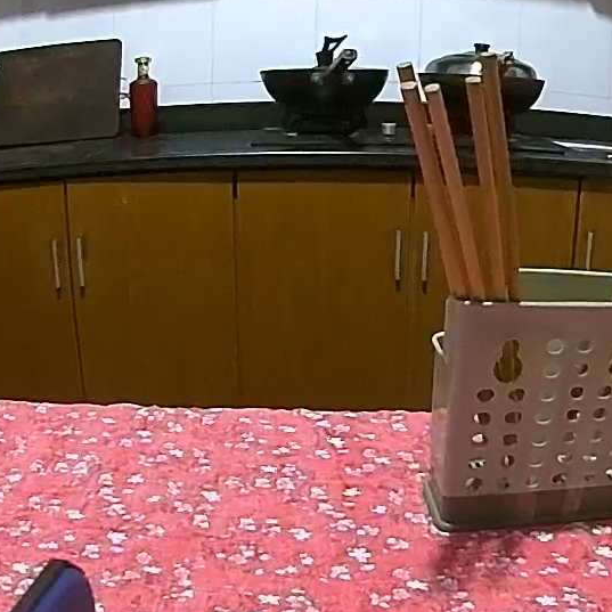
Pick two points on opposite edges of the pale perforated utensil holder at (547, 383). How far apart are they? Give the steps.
Physical size ≈ 15.2 cm
Edges: (541, 523), (557, 270)
Apparent size = sqrt((557 - 541)^2 + (523 - 270)^2) = 254 px
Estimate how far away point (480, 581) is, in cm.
35.5
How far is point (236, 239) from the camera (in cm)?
141.7
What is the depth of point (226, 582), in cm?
34.6
